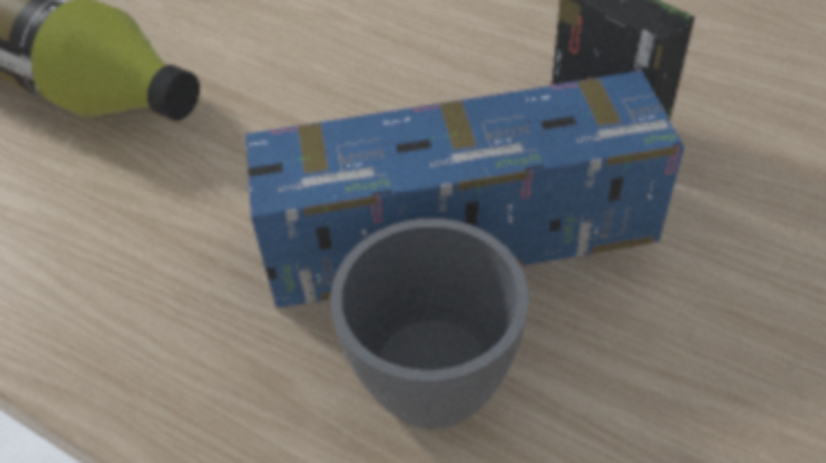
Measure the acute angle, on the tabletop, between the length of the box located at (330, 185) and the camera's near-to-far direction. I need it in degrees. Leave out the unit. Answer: 82
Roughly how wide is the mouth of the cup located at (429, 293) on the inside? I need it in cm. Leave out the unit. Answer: 7.3
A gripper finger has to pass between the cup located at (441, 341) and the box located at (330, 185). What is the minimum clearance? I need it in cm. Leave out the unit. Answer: 1.3
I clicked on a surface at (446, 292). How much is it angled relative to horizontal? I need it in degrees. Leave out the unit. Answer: 76
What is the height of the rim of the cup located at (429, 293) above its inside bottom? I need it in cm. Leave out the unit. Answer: 5.8
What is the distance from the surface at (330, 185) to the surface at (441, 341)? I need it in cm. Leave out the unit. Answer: 9.1
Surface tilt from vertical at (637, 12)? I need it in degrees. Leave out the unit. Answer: 89
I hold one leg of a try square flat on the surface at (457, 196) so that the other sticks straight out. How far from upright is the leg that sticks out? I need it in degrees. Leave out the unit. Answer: 90
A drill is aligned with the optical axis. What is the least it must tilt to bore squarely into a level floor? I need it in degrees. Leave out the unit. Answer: 40
